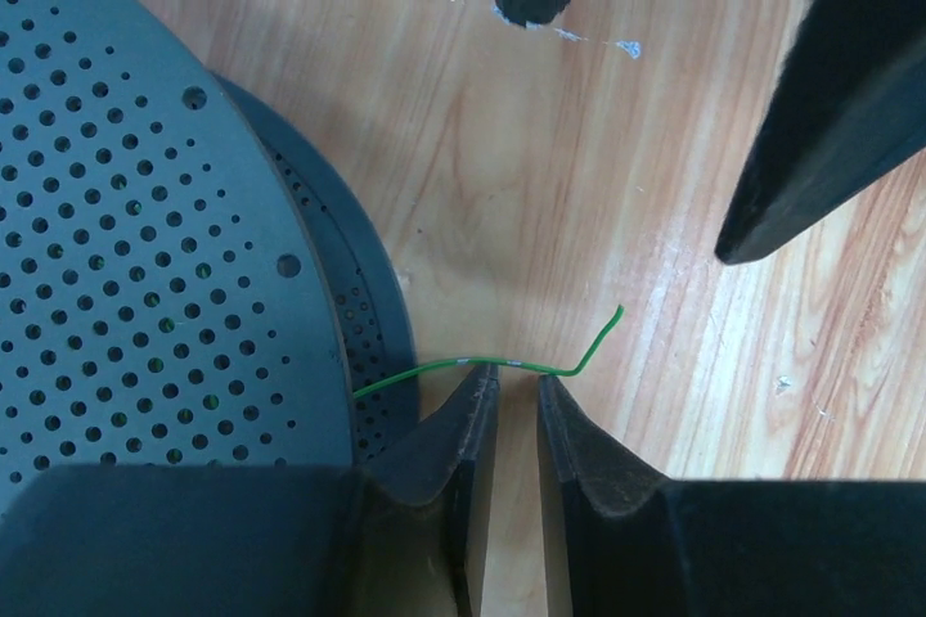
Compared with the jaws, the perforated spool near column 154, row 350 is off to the left.
